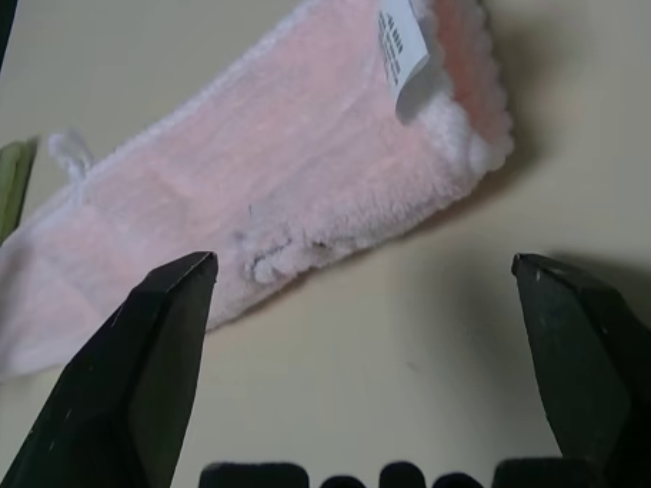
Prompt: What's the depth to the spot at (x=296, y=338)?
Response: The camera is 198 mm from the spot at (x=296, y=338).

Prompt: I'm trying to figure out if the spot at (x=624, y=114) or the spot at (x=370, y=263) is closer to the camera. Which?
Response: The spot at (x=624, y=114) is closer.

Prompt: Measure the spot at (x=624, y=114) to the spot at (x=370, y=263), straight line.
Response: 83 mm

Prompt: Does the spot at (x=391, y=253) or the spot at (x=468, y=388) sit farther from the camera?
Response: The spot at (x=391, y=253) lies farther out.

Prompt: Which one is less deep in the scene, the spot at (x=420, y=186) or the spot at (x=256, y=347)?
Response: The spot at (x=420, y=186), it seems.

